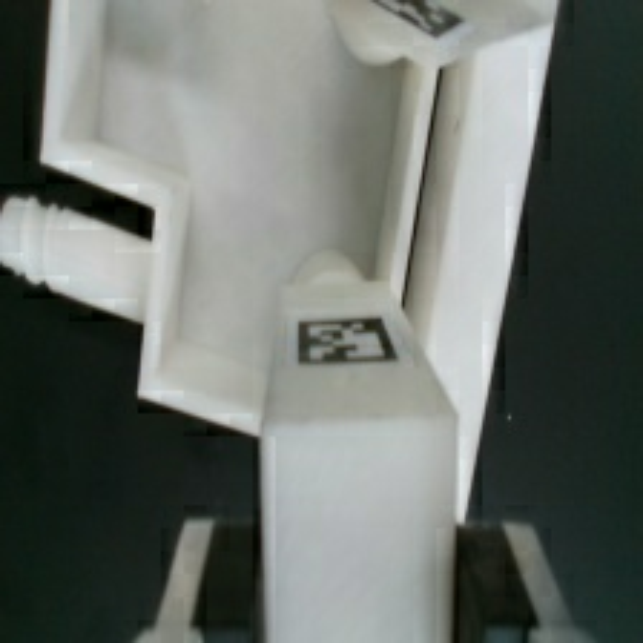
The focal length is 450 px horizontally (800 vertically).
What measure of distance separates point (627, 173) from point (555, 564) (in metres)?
0.087

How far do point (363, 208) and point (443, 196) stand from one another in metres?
0.030

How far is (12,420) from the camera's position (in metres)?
0.159

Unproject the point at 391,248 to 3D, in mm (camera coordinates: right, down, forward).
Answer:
(20, -12, 137)

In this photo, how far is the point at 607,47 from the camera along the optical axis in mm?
156

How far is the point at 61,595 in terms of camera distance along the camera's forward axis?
0.553 ft

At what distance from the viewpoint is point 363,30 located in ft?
0.411

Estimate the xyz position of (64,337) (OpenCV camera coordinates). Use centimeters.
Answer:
(-9.0, 0.4, 15.7)

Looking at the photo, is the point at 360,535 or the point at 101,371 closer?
the point at 360,535

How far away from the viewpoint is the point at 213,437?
0.164 metres

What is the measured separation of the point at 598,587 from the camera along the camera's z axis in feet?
0.597

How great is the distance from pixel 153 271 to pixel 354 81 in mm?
72

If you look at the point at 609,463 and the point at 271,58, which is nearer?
the point at 271,58

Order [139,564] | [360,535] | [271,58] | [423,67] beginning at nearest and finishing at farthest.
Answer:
[360,535] → [423,67] → [271,58] → [139,564]

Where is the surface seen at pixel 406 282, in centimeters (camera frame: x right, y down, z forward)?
(2.7, -0.6, 15.4)

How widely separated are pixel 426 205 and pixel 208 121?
73mm

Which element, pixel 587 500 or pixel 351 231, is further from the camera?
pixel 587 500

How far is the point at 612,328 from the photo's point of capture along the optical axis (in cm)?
16.9

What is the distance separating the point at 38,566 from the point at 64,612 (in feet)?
0.044

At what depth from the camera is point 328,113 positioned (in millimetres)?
151

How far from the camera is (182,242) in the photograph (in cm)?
14.7

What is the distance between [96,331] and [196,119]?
0.055 meters

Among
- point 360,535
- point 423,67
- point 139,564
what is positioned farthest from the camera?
point 139,564
